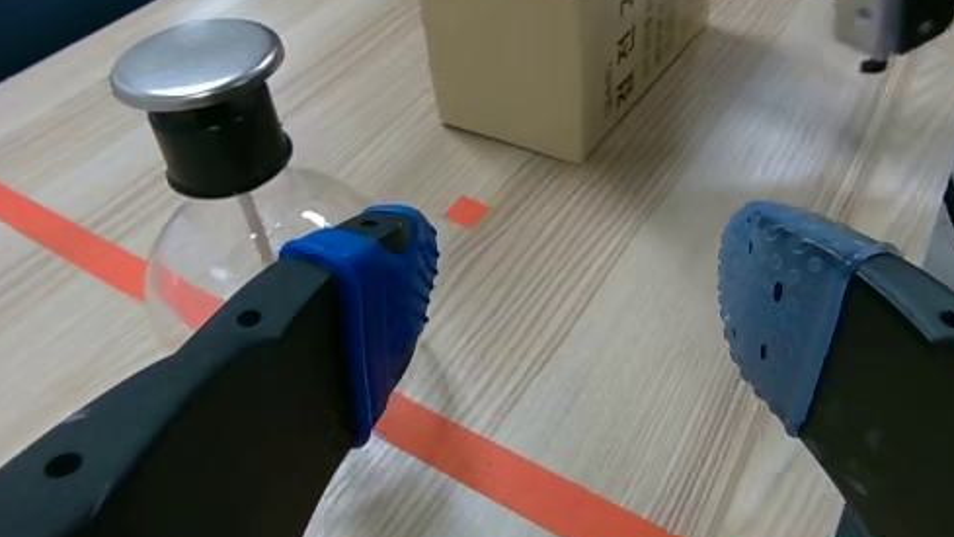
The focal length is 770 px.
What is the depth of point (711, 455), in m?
0.284
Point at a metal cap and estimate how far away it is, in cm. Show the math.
Position in the image: (192, 65)
Edge pixels: (112, 89), (279, 41)
Size in the image = √((279 − 112)² + (89 − 41)²) = 174 px
Actual size ≈ 4.8 cm
Distance from the camera = focal length × actual size / size in the image = 770 × 4.8 / 174 = 21.2 cm
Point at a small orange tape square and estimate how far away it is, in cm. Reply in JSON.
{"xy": [465, 211], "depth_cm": 39.8}
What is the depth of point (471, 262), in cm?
37.0
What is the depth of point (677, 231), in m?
0.374
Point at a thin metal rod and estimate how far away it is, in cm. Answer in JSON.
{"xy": [244, 200], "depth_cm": 24.3}
